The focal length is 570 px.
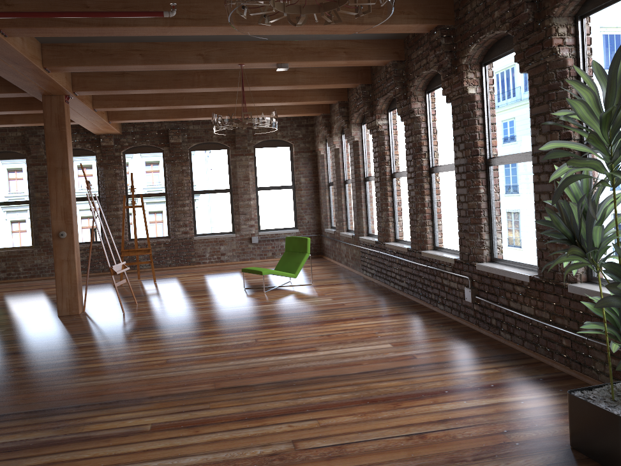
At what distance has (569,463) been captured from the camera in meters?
3.02

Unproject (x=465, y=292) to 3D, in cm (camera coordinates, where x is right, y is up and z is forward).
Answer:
(161, -62, 593)

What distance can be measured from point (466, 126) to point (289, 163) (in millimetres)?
7995

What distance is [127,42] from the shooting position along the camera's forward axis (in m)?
6.50

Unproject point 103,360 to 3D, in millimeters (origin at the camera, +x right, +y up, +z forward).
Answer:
(-2007, -1236, 5509)

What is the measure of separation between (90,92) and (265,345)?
15.2 ft

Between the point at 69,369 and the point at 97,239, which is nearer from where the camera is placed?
the point at 69,369

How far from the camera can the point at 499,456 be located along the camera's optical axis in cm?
313

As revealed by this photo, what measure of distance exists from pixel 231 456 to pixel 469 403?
1.65 meters

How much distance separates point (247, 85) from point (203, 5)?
300cm

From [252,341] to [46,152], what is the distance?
13.8ft

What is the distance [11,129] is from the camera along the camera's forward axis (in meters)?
12.1

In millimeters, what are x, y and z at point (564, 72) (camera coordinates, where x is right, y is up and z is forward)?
(1914, 1209, 4229)

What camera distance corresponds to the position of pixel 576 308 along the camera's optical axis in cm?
424

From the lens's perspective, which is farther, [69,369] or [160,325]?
[160,325]

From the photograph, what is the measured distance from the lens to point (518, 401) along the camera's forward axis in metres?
3.88

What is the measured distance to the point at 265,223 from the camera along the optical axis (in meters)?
13.4

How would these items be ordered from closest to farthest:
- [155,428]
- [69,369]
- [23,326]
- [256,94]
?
[155,428] < [69,369] < [23,326] < [256,94]

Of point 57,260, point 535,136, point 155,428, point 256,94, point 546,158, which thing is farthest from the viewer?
point 256,94

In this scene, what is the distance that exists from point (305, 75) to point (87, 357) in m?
4.98

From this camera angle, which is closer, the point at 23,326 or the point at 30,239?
the point at 23,326

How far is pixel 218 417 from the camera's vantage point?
154 inches

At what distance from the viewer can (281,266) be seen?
9.57m
